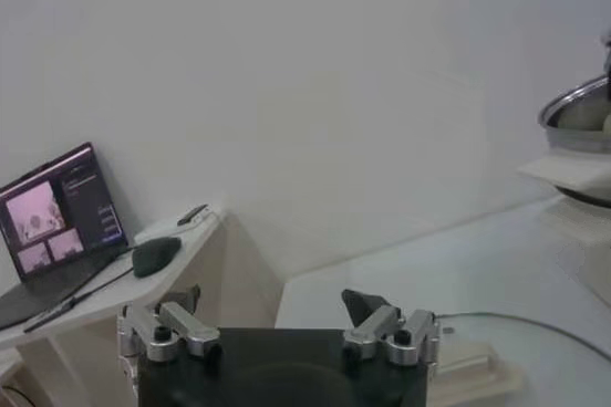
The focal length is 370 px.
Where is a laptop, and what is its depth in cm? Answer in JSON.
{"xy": [52, 239], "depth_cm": 88.2}
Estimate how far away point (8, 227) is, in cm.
91.4
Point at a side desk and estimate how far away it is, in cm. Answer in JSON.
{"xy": [153, 290], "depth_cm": 49.6}
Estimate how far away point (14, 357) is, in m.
1.134
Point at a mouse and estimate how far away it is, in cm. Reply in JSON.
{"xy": [155, 254], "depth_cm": 56.9}
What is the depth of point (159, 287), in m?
0.505
